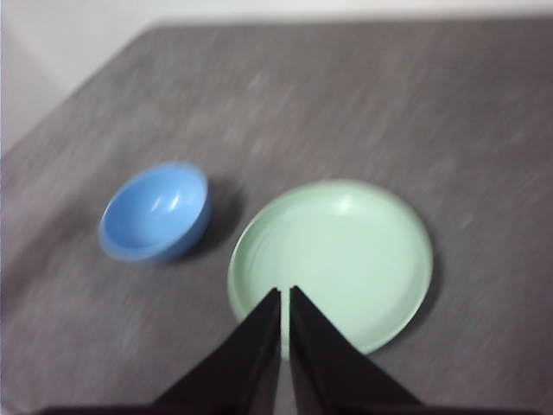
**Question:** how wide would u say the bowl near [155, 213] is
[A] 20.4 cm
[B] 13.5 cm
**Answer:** [B] 13.5 cm

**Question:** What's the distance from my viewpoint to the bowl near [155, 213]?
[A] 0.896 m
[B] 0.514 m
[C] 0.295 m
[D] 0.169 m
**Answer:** [B] 0.514 m

